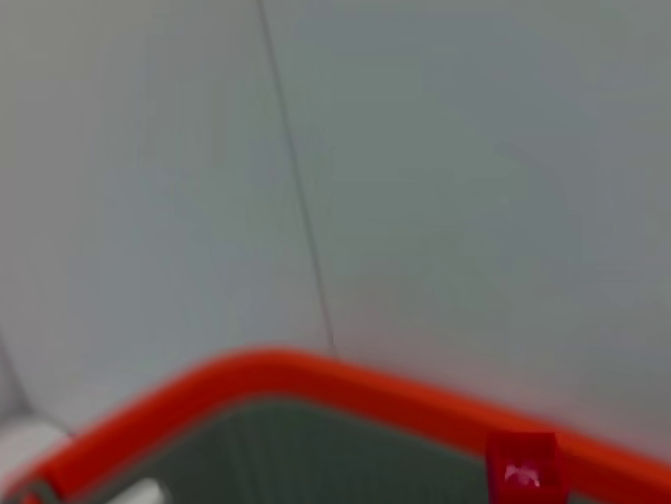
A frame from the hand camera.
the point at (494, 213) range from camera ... 34 cm
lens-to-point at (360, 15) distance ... 35 cm
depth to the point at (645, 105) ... 28 cm
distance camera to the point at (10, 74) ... 53 cm
